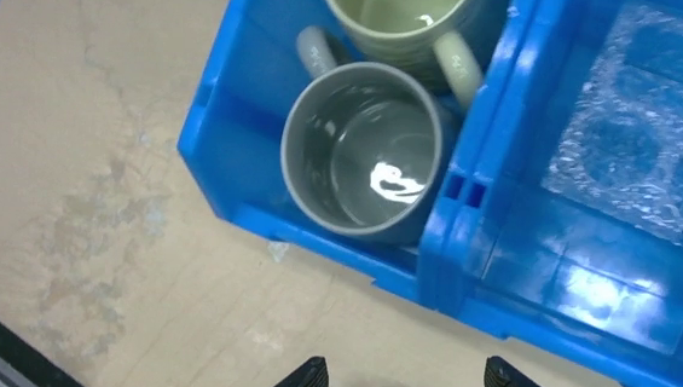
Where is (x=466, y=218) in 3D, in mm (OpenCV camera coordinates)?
(57, 11, 234)

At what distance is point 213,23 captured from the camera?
430mm

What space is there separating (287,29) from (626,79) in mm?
192

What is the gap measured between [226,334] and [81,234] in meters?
0.154

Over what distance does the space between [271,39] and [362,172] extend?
100 mm

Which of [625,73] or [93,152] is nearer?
[625,73]

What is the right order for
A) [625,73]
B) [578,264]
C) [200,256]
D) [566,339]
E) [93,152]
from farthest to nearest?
[93,152], [200,256], [578,264], [566,339], [625,73]

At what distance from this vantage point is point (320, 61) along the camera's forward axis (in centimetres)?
30.1

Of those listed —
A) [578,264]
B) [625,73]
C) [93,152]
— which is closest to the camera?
[625,73]

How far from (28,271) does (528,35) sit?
44.0 cm

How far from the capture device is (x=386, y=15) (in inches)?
14.84

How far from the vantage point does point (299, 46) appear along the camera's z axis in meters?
0.310

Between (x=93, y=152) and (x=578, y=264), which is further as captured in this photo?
(x=93, y=152)

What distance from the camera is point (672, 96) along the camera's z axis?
23.6 cm

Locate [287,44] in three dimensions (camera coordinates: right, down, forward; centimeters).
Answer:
(-3.1, -8.9, 32.8)

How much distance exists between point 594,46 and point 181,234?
32.4cm

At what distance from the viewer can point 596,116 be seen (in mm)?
246

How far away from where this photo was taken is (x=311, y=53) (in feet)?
0.994

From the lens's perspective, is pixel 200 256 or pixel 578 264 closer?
pixel 578 264

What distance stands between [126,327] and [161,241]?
74mm

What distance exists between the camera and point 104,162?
1.487 ft

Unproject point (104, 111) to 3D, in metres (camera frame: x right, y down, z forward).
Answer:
(-0.189, -0.065, 0.458)

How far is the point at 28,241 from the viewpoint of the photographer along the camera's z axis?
0.473 meters
